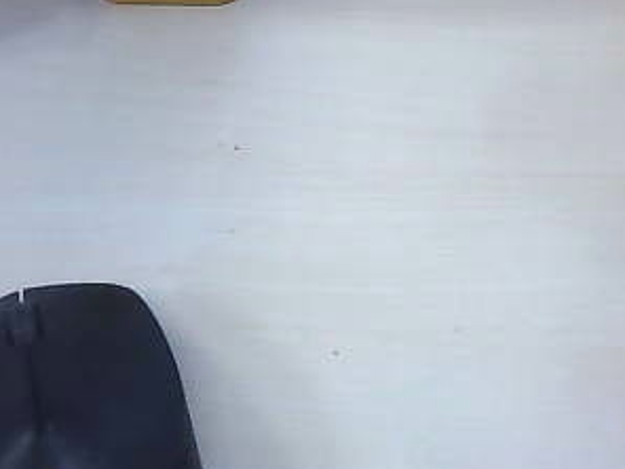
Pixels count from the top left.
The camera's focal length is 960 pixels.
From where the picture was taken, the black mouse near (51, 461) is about 0.205 m away.
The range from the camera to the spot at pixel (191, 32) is 0.386 m.
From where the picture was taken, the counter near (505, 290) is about 0.277 m away.
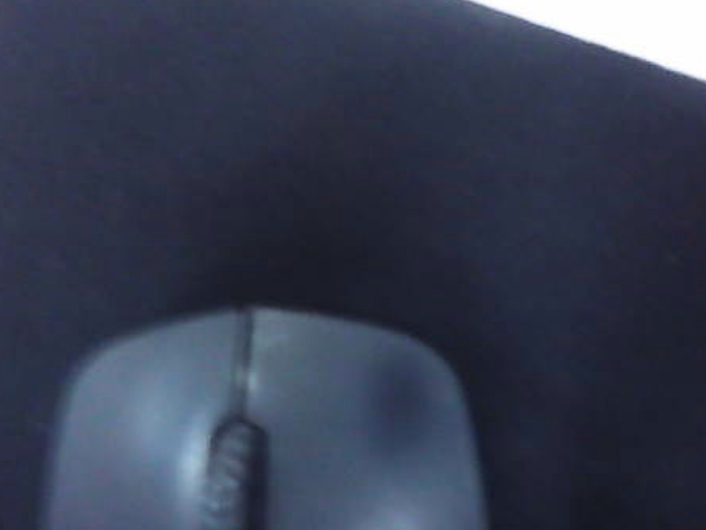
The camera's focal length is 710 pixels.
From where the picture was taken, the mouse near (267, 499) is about 0.089 m away.
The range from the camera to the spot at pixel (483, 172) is 0.107 m.
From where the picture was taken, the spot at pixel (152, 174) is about 0.117 m away.
